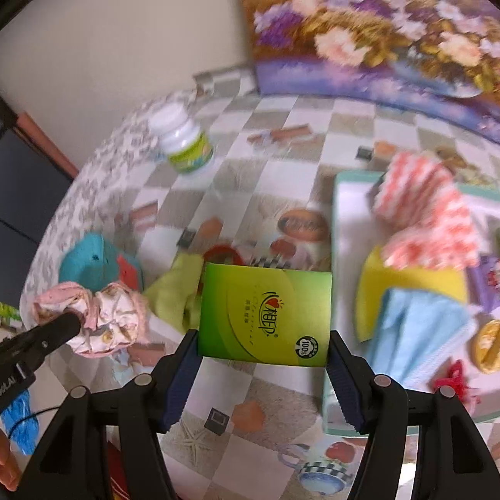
1. Do you know how wide the green tissue pack seen at 260,315 is (centimetres)?
Something like 6.1 cm.
2. Between the tray seen at 357,231 and the yellow sponge seen at 447,282, which is at greater depth?
The tray, it's more distant.
3. What's the camera's distance to the green tissue pack seen at 260,315 (centimetres)?
The green tissue pack seen at 260,315 sits about 10.8 cm away.
4. How far is the green tissue pack seen at 260,315 located from the tray seen at 357,231 (centimetres)?
The distance is about 15.5 cm.
